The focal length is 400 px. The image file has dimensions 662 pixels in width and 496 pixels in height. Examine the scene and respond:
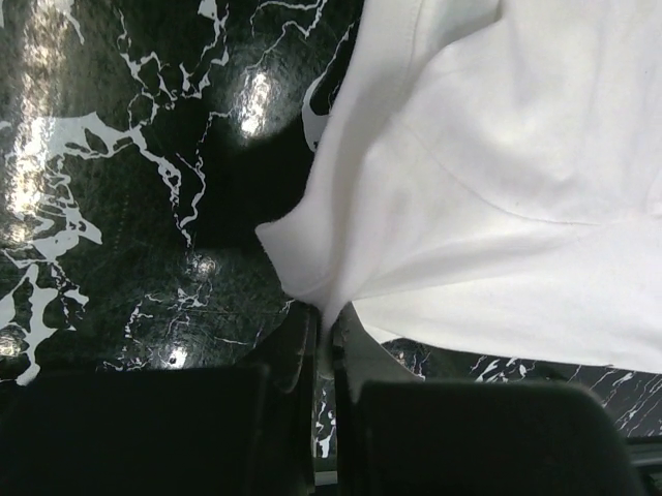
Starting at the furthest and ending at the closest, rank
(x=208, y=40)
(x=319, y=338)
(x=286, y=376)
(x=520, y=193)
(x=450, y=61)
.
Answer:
(x=520, y=193) > (x=450, y=61) > (x=208, y=40) > (x=319, y=338) > (x=286, y=376)

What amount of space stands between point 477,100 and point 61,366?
187mm

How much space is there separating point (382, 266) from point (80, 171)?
111 millimetres

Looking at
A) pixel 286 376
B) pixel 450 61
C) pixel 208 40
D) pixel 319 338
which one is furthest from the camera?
pixel 450 61

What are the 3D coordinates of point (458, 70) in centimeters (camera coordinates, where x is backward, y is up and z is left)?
(-14.3, 6.5, -4.5)

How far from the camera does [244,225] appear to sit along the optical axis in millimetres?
152

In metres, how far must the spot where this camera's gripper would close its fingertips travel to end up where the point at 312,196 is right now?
0.040

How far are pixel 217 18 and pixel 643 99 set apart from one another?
0.591 ft

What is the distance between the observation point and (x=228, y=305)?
16.6 centimetres

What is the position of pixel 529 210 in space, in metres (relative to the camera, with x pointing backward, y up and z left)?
(-0.179, 0.019, -0.088)

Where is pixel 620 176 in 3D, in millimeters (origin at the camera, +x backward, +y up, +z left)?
(-190, 36, -137)

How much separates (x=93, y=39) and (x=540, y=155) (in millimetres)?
164

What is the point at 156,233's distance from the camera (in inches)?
5.56

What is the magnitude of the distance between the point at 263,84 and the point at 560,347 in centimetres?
22.2

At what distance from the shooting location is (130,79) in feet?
0.383

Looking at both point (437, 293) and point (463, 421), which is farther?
point (437, 293)

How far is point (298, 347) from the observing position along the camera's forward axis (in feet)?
0.301

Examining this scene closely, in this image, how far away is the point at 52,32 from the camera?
0.346ft

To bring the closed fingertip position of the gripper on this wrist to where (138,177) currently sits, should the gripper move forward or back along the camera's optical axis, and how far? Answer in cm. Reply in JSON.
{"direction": "back", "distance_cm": 1.9}

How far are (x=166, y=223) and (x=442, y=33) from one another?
11.7cm

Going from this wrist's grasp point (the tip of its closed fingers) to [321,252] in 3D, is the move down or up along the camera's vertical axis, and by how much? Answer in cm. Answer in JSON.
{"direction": "up", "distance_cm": 1.9}

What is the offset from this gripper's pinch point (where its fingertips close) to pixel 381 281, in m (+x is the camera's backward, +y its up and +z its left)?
(-0.022, 0.007, -0.022)

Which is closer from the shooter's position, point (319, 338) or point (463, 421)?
point (463, 421)

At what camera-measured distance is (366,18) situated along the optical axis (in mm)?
130

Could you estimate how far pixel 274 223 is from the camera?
15.5 centimetres

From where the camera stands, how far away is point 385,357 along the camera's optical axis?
0.287 ft

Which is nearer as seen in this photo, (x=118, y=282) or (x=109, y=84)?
(x=109, y=84)
